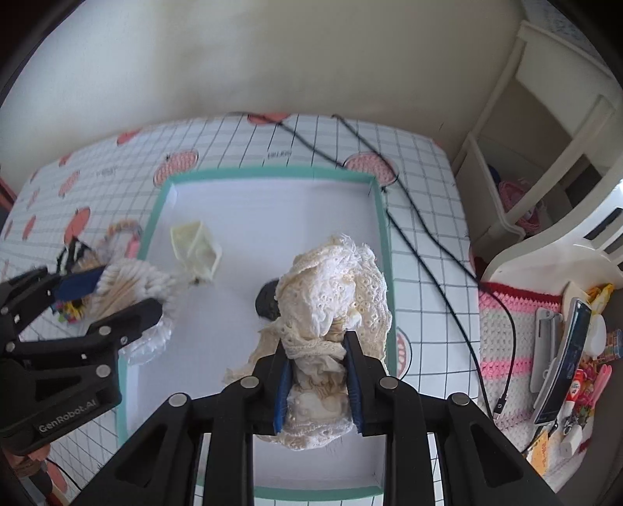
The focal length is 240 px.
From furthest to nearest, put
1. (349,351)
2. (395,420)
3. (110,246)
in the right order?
1. (110,246)
2. (349,351)
3. (395,420)

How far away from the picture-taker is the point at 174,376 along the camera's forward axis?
0.567 ft

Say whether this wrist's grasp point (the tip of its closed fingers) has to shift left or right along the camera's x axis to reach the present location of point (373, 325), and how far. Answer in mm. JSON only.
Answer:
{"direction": "right", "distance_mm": 26}

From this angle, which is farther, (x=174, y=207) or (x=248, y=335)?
(x=174, y=207)

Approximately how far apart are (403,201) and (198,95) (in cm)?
42.0

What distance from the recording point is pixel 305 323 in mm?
95

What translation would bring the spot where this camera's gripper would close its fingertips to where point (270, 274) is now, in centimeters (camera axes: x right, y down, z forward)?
(-4.1, -3.7, 8.2)

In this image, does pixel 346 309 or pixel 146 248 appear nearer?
pixel 346 309

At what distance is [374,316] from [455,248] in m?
0.184

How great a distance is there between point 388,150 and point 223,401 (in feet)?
1.087

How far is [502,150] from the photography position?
312 mm

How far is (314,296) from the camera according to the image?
93 millimetres

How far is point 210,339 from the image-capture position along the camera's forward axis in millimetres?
188

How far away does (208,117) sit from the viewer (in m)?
0.301

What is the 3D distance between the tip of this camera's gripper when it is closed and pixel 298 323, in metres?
0.039

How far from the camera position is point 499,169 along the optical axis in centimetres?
34.6

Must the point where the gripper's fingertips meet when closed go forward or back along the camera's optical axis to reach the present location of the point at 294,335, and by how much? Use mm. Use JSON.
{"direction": "back", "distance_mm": 34}

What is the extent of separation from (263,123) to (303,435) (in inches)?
14.34

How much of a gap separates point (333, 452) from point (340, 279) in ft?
0.513

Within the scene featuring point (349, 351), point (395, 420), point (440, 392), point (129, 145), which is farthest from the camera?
point (129, 145)

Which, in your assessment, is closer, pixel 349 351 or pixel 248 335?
pixel 349 351

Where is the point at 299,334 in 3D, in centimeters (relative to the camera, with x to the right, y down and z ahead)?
(-0.7, 2.5, 9.6)

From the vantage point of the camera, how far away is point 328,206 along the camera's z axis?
0.786 ft

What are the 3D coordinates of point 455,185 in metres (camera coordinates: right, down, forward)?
(0.192, -0.123, 0.272)

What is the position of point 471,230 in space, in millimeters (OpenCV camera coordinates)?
(260, -75, 335)

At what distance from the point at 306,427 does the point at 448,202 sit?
0.946 feet

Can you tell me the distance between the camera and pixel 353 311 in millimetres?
106
